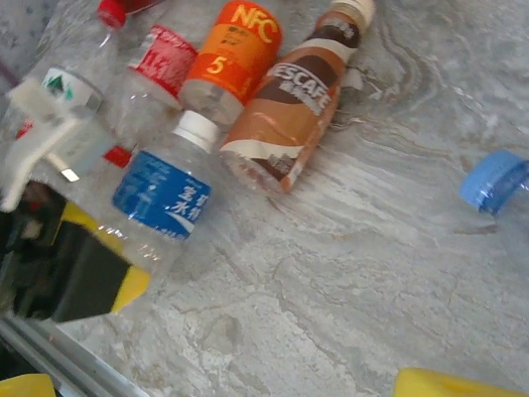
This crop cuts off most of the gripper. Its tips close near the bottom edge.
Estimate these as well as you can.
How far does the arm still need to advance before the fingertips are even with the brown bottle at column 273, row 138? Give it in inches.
7
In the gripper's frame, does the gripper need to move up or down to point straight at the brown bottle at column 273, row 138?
up
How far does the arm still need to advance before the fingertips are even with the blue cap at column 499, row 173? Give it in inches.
5
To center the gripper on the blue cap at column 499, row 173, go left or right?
right
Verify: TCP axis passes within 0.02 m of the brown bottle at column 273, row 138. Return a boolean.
False
